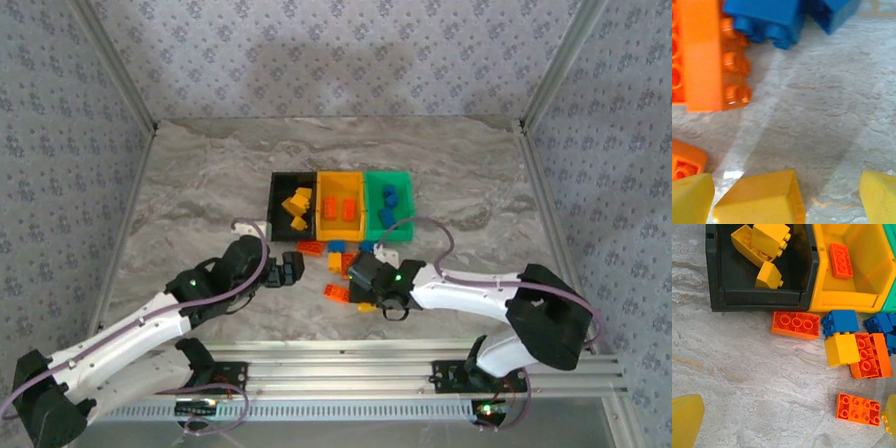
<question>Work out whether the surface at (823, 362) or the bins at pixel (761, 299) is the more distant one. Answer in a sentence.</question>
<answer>My answer is the surface at (823, 362).</answer>
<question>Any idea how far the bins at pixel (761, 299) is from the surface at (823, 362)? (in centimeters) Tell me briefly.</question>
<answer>Looks like 12.3 cm.</answer>
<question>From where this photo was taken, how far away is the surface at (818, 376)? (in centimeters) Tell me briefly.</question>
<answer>25.1 cm.</answer>
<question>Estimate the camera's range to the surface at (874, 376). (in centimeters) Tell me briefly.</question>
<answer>Estimated at 25.6 cm.</answer>
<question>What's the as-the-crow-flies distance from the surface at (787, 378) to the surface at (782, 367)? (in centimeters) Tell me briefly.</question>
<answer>1.5 cm or so.</answer>
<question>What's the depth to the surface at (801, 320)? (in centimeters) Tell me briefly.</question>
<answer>Estimated at 25.2 cm.</answer>
